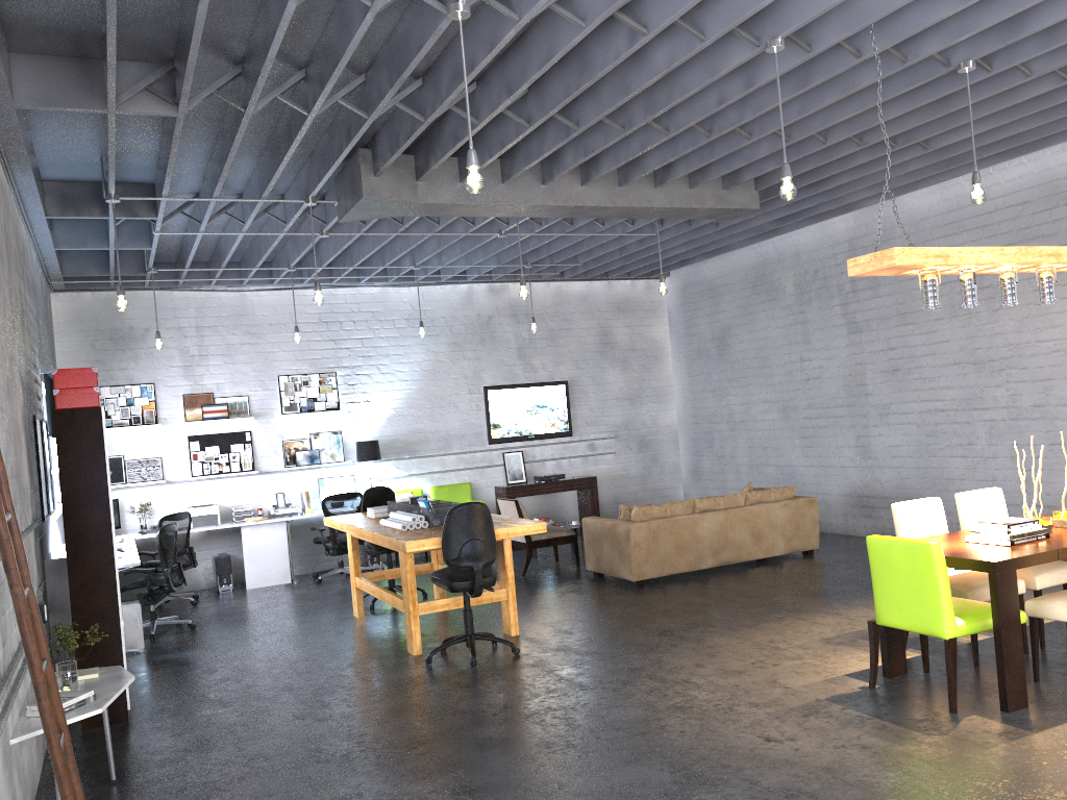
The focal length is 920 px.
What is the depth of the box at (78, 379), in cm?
602.5
